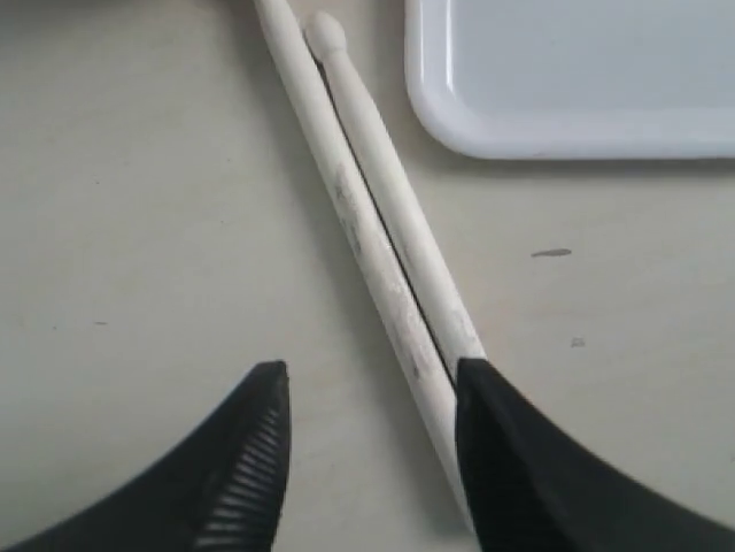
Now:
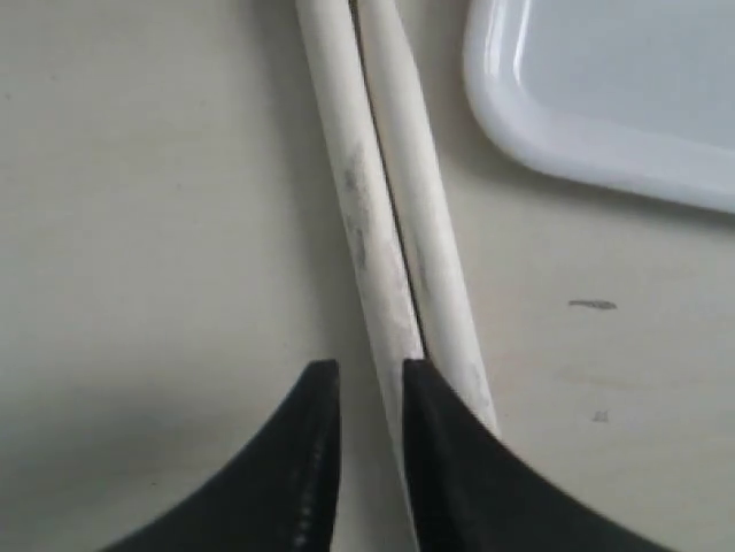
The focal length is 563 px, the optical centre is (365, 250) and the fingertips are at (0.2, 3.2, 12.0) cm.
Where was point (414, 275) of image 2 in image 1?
[399, 252]
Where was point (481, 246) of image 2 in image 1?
[449, 222]
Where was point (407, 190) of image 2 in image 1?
[382, 190]
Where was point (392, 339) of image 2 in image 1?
[391, 302]
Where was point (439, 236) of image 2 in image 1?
[412, 220]
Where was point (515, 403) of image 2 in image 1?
[502, 340]
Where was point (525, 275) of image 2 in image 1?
[490, 238]
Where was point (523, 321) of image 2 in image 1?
[494, 274]
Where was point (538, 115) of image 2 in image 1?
[474, 116]
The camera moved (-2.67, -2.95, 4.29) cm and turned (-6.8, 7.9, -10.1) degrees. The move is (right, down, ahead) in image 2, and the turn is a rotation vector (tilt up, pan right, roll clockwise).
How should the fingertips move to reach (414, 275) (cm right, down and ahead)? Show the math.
Match in image 1: (399, 252)
Lens distortion: small
With the camera's turn undone = (399, 252) rotated by (6.8, -7.9, 10.1) degrees = (327, 184)
Parallax in y = 184 - 275 = -91 px
Pixels from centre = 184 - 250 = -66 px
Depth = (focal length · move down - pixels from centre · move ahead) / parallax = (563 · (-2.95) - (-66) · 4.29) / (-91) = (-1660.85 - (-283.14)) / (-91) = -1377.71 / (-91) = 15.1 cm
Right of the camera = (x - centre x) · depth / focal length = (414 - 365) · 15.1 / 563 = 1.3 cm
Down from the camera = (y - centre y) · depth / focal length = (275 - 250) · 15.1 / 563 = 0.7 cm
From the fingertips = (right, down, depth) - fingertips = (1.3, 0.7, 15.1) - (0.2, 3.2, 12.0) = (1.1, -2.5, 3.1) cm
Would closing now pinch that exact spot? no
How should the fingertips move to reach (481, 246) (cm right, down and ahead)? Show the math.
Match in image 1: (449, 222)
Lens distortion: small
With the camera's turn undone = (449, 222) rotated by (6.8, -7.9, 10.1) degrees = (381, 164)
Parallax in x = 381 - 481 = -100 px
Pixels from centre = 381 - 365 = 16 px
Depth = (focal length · move right - pixels from centre · move ahead) / parallax = (563 · (-2.67) - 16 · 4.29) / (-100) = (-1503.21 - 68.64) / (-100) = -1571.85 / (-100) = 15.7 cm
Right of the camera = (x - centre x) · depth / focal length = (481 - 365) · 15.7 / 563 = 3.2 cm
Down from the camera = (y - centre y) · depth / focal length = (246 - 250) · 15.7 / 563 = -0.1 cm
From the fingertips = (right, down, depth) - fingertips = (3.2, -0.1, 15.7) - (0.2, 3.2, 12.0) = (3.0, -3.3, 3.7) cm
Would closing now pinch that exact spot? no
